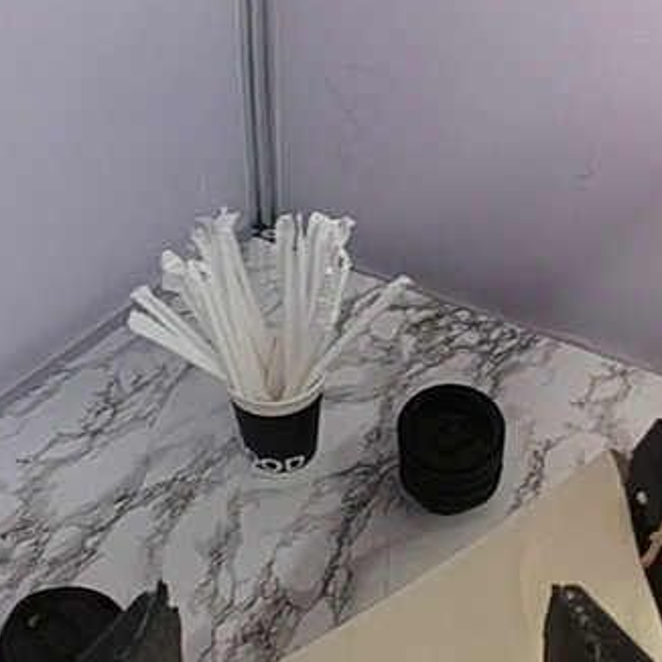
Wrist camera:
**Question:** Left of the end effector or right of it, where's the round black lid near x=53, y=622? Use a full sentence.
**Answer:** The round black lid near x=53, y=622 is positioned to the gripper's left.

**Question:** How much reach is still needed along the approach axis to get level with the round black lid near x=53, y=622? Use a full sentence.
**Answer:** Measured along the approach axis, the fingertips are short of the round black lid near x=53, y=622 by 164 millimeters.

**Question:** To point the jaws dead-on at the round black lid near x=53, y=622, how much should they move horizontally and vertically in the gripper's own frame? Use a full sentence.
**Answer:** The alignment correction needed for the round black lid near x=53, y=622 in the gripper's own frame is 180 millimeters left and 247 millimeters down.

